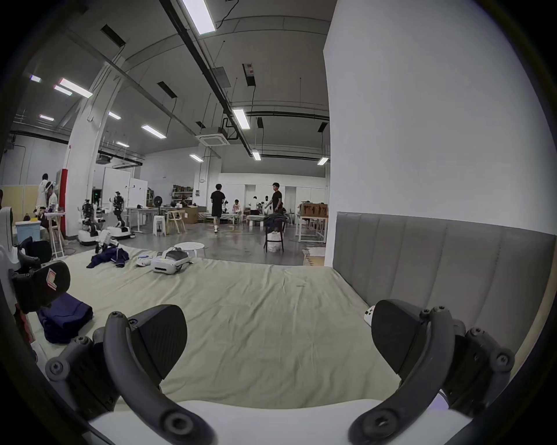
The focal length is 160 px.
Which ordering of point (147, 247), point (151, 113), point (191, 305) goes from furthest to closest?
point (151, 113), point (147, 247), point (191, 305)

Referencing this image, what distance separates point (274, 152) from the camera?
7849mm

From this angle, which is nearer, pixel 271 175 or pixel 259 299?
pixel 259 299

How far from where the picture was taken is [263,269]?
99.3 centimetres

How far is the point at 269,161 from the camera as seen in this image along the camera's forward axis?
756.5cm

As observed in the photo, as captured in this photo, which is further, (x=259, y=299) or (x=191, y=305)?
(x=259, y=299)

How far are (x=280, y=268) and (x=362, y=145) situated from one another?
916mm

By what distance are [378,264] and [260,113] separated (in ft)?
17.339

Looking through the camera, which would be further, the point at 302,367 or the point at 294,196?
the point at 294,196

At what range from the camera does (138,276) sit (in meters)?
0.622

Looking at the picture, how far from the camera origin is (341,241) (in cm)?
95.6

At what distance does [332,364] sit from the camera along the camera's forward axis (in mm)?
301

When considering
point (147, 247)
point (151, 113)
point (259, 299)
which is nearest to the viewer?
point (259, 299)

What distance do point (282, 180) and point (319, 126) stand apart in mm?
3337

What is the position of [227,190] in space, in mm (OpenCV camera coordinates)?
(-2349, -1498, 7337)

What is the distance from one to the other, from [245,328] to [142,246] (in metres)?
3.388

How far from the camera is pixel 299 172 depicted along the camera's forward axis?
7559mm

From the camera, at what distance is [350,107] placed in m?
0.949

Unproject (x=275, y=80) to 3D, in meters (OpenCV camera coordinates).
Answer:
(-0.105, -4.856, 4.252)

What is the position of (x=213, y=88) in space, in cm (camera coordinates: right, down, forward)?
(-154.1, -319.4, 286.7)

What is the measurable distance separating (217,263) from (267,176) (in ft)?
22.677

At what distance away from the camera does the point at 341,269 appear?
910mm

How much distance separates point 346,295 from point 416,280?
1.256ft
